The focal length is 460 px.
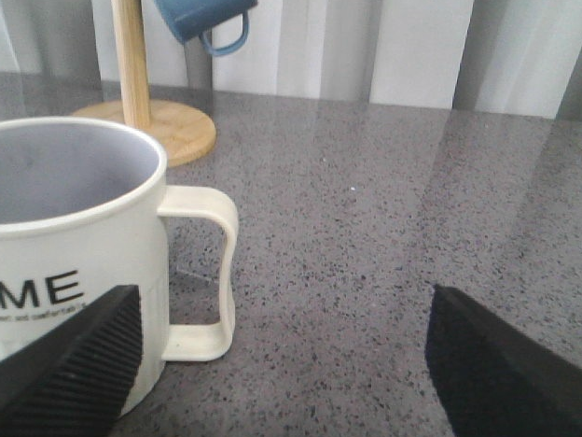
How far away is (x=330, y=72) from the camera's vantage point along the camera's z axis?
1.716 ft

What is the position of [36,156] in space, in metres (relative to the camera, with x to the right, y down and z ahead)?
(-0.103, -0.025, 0.185)

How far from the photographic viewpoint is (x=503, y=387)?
0.085 metres

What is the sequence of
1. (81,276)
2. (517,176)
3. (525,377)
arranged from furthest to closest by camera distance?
(517,176) > (81,276) > (525,377)

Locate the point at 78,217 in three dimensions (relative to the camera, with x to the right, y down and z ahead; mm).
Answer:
(-58, 0, 127)

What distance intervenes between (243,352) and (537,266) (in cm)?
19.3

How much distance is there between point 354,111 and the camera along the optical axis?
50.1 cm

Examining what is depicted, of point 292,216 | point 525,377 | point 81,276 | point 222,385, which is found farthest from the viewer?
point 292,216

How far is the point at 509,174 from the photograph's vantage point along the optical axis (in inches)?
15.70

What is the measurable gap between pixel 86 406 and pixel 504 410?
7.7 centimetres

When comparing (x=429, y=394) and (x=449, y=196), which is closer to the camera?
(x=429, y=394)

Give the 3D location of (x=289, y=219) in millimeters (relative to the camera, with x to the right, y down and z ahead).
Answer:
(-1, 1, 312)

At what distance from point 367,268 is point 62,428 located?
0.699 feet

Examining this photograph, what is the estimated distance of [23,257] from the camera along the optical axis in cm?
12.5

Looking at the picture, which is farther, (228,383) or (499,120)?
(499,120)

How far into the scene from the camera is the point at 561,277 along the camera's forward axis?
28.2 centimetres

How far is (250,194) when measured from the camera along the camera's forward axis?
1.105 ft

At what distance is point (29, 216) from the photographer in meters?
0.192

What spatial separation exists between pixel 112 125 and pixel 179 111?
0.837ft

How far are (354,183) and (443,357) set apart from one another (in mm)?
261

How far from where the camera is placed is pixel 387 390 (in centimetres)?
20.4

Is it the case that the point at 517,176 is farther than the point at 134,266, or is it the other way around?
the point at 517,176

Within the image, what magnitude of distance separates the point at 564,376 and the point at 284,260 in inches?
8.01
